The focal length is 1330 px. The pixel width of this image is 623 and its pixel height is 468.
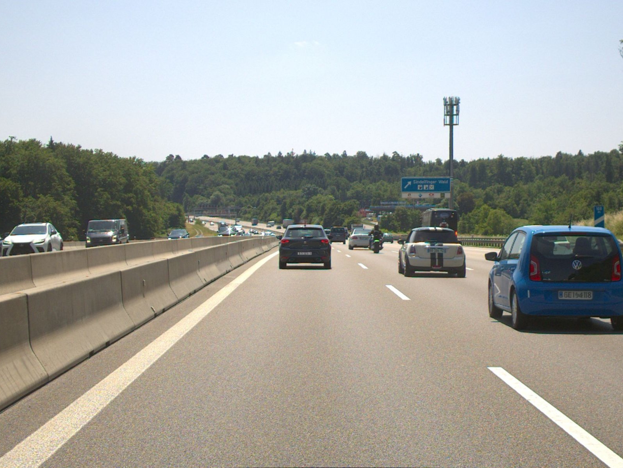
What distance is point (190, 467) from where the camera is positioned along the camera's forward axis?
8232 millimetres

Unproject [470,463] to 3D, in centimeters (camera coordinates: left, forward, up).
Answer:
(-100, 837, -143)

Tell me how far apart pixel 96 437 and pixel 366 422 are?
2.03m

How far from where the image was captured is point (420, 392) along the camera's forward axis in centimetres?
1189

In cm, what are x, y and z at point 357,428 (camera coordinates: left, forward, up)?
(-33, 977, -141)

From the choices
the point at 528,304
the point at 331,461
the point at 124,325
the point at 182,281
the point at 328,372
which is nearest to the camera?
the point at 331,461

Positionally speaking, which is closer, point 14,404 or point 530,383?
point 14,404

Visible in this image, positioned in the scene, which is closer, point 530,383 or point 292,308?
point 530,383

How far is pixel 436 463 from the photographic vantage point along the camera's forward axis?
8354 mm

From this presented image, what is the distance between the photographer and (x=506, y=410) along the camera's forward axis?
35.1ft

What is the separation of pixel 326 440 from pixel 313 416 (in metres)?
1.04

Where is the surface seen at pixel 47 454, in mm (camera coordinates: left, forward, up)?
(1700, 8613, -1408)

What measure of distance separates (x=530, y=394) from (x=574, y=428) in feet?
6.27

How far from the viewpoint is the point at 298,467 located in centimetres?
829

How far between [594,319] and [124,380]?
22.7 feet

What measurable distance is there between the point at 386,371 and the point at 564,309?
4408 mm

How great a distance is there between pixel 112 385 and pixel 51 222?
150ft

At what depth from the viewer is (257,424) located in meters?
9.94

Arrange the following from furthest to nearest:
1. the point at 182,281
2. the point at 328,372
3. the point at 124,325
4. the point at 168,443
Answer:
the point at 182,281, the point at 124,325, the point at 328,372, the point at 168,443

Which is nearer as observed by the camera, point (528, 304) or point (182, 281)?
point (528, 304)

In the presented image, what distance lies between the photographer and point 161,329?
18.4 m

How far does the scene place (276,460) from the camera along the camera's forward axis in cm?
845

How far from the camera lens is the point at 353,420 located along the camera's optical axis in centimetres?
1016
